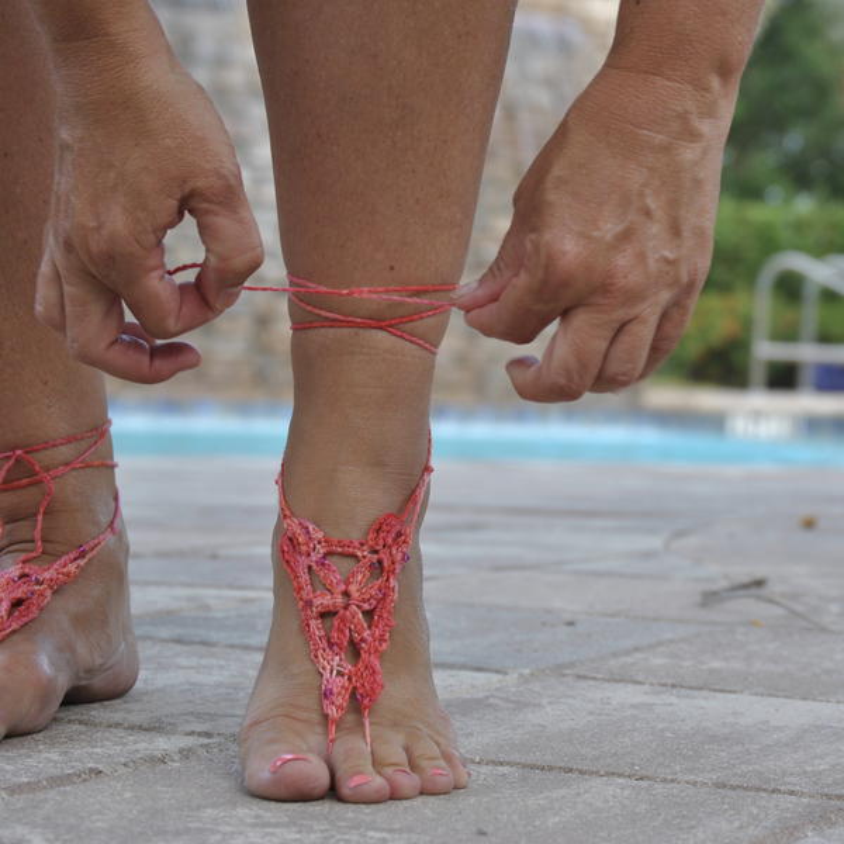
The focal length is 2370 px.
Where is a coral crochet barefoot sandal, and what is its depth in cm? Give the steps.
Position in the image: (366, 552)
Edge pixels: (328, 750), (366, 290)
Size in pixels = √((366 − 328)² + (750 − 290)²) = 462 px
Physical size ≈ 19.0 cm
Distance from the camera = focal length × physical size / size in pixels = 2370 × 19.0 / 462 = 97.5 cm
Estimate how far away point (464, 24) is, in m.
0.966
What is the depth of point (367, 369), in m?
0.981
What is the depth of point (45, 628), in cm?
106.0
